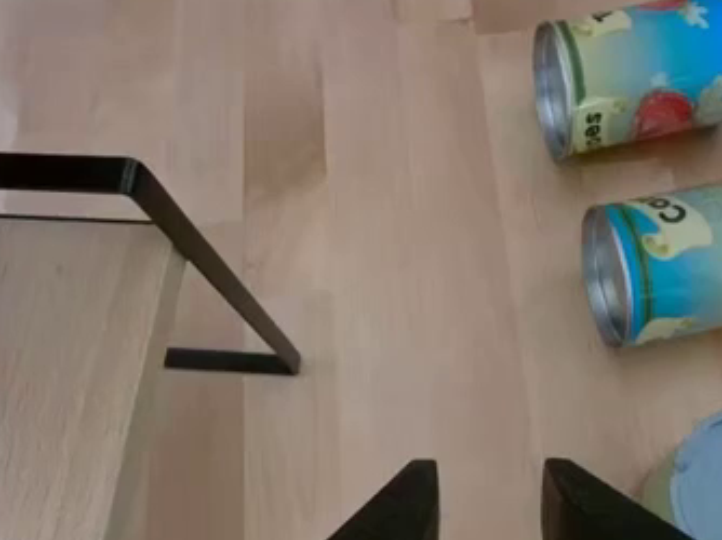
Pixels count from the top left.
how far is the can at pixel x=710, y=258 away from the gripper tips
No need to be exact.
9 inches

